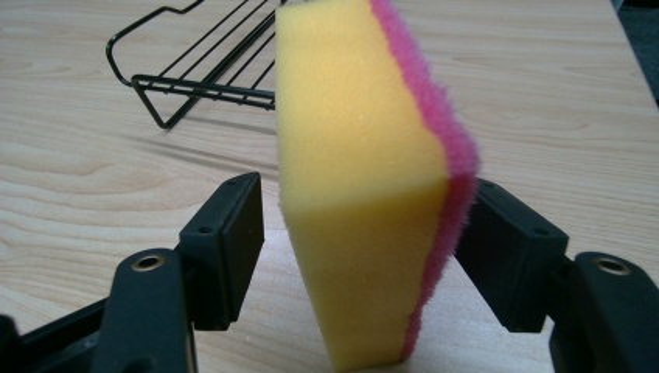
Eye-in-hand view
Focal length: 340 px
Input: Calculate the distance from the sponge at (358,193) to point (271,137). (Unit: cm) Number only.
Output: 17.9
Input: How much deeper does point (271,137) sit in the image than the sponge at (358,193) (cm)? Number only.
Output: 17.1
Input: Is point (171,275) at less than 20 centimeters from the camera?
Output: yep
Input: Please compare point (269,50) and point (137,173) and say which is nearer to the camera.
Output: point (137,173)
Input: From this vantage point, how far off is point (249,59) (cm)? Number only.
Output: 29.1
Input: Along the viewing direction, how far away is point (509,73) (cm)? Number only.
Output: 24.0
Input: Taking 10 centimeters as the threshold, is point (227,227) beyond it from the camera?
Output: nope
